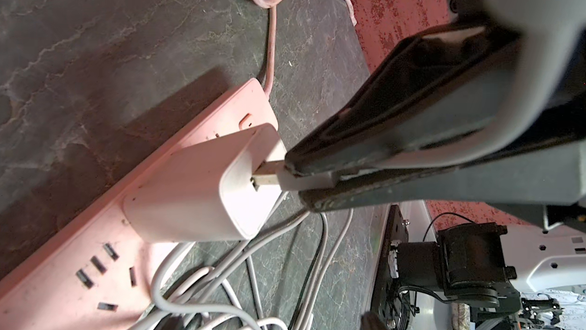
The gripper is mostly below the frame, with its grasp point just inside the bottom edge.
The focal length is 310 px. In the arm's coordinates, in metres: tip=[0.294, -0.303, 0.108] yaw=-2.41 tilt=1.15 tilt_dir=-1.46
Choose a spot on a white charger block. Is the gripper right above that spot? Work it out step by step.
White charger block: pixel (199, 199)
Where the gripper would land: (144, 315)
Gap right in the image: about -0.016 m (measured in the arm's xy plane; from this camera angle, the point appears right of the landing spot)
Gap up in the image: about 0.037 m
Image right, in the arm's axes = (cos(yaw), sin(yaw)) = (cos(-2.41), sin(-2.41)) = (-0.744, -0.668)
Image up, in the arm's axes = (-sin(yaw), cos(yaw)) = (0.668, -0.744)
Move = gap right * image right + gap up * image up = -0.016 * (-0.744, -0.668) + 0.037 * (0.668, -0.744) = (0.037, -0.017) m
Goal = tip + move = (0.294, -0.303) + (0.037, -0.017) = (0.331, -0.320) m
Length of the move = sqrt(0.037^2 + (-0.017)^2) = 0.041 m
Lined up (within 0.02 m)? 0.041 >= 0.02, so no
